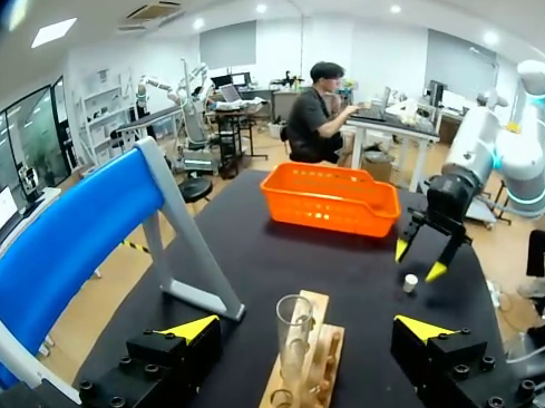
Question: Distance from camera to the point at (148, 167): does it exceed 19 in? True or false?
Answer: false

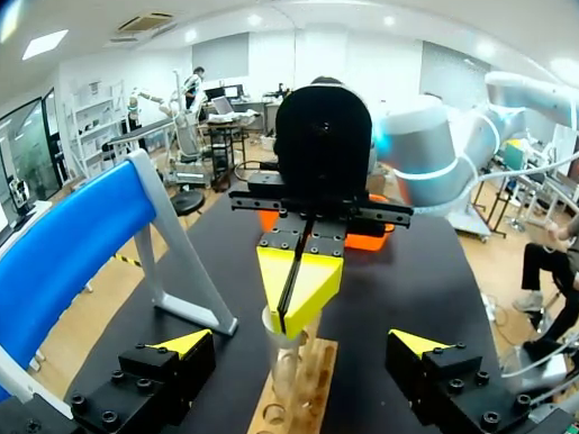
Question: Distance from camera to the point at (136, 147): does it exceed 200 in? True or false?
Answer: false

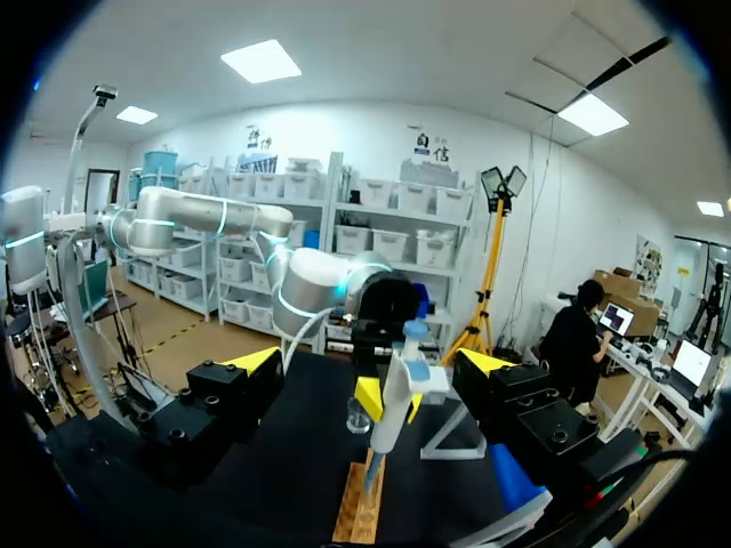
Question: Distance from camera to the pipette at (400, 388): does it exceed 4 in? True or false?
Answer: true

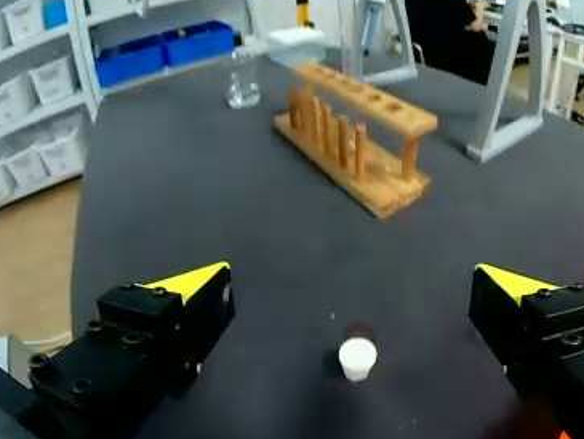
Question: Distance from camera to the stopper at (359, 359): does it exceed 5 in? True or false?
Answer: true

